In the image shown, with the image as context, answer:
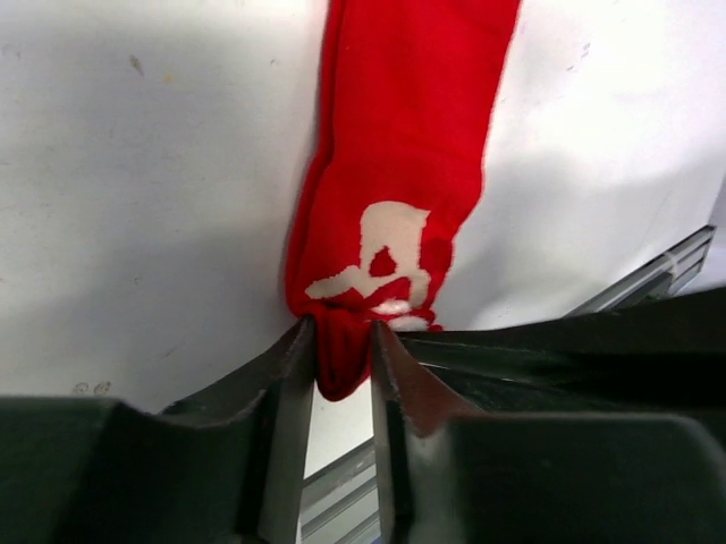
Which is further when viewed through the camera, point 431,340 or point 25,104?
point 431,340

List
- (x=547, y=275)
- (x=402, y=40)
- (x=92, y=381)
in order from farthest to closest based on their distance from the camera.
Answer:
(x=547, y=275), (x=402, y=40), (x=92, y=381)

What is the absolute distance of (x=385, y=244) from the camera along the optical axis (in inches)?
6.47

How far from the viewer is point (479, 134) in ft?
0.58

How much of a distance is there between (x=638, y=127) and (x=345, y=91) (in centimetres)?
27.1

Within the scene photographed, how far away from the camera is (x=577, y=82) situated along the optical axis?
0.23 meters

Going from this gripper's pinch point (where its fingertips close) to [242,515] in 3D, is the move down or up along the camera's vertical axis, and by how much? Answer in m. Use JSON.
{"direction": "down", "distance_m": 0.020}

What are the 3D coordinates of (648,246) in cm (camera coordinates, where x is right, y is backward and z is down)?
(28.5, -43.7, -2.8)

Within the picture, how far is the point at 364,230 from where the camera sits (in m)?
0.16

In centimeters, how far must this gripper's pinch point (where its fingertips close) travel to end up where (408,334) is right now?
3.5

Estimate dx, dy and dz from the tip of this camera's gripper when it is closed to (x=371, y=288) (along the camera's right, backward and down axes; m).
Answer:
(0.010, -0.016, -0.013)

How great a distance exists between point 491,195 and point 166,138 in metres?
0.16

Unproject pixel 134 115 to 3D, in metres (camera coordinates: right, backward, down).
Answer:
(-0.054, -0.104, -0.038)

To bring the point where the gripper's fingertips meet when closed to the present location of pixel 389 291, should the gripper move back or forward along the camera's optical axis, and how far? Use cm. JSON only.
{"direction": "forward", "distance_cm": 2.4}

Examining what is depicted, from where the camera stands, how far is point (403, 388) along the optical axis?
86mm

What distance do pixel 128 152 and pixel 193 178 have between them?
0.67 inches

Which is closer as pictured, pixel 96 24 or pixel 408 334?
pixel 96 24

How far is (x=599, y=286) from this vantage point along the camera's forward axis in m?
0.38

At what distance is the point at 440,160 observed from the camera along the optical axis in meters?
0.16

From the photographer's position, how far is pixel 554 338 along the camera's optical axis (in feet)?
0.50

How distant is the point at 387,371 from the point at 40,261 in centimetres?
8.5

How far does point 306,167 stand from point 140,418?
11.2cm

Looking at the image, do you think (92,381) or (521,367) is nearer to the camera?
(92,381)

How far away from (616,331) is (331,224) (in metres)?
0.10

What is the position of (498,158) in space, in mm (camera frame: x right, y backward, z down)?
(65, -211, -56)

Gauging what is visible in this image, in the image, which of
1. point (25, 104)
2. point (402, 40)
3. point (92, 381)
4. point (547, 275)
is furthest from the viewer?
point (547, 275)

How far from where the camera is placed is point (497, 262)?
0.24 metres
